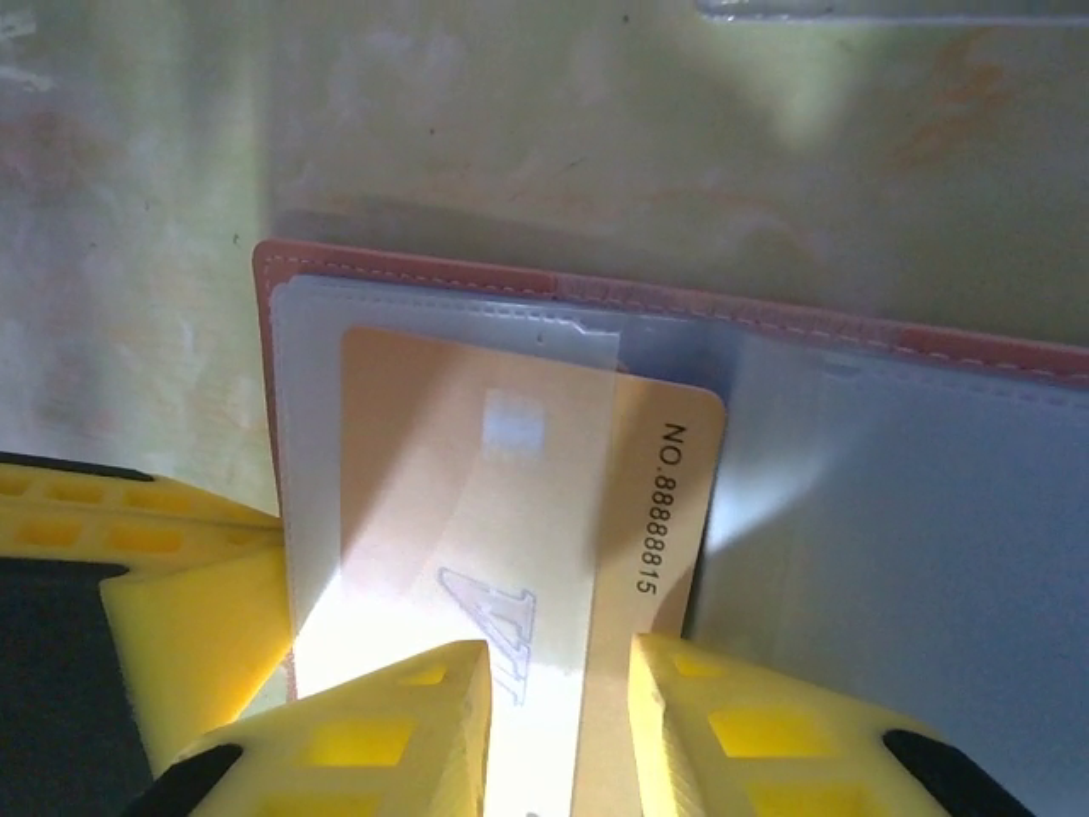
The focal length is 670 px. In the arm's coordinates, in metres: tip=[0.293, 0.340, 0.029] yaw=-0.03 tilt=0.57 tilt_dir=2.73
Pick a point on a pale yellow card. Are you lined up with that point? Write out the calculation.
Pale yellow card: at (511, 494)
Going straight down, the gripper lands at: (576, 653)
Error right in the picture: about -0.010 m
Error up in the picture: about 0.024 m
Picture right, in the arm's axes = (cos(yaw), sin(yaw)) = (cos(-0.03), sin(-0.03)) = (1.000, -0.030)
Picture up, in the arm's axes = (-sin(yaw), cos(yaw)) = (0.030, 1.000)
Move = error right * picture right + error up * picture up = -0.010 * (1.000, -0.030) + 0.024 * (0.030, 1.000) = (-0.009, 0.024) m
New position = tip + move = (0.293, 0.340) + (-0.009, 0.024) = (0.284, 0.364) m
Distance to move = sqrt((-0.009)^2 + 0.024^2) = 0.026 m
Lined up (within 0.02 m)? 0.026 >= 0.02, so no
